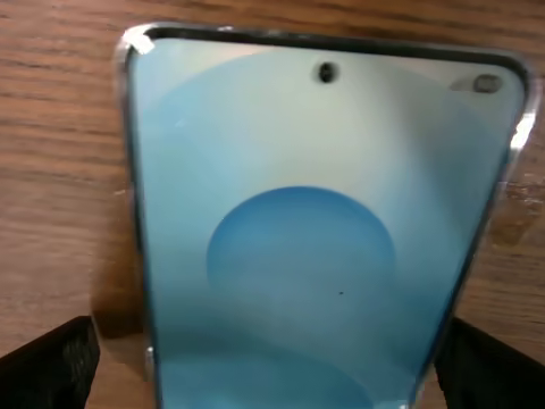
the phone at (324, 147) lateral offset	right by 1.1 centimeters
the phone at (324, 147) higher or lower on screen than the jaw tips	higher
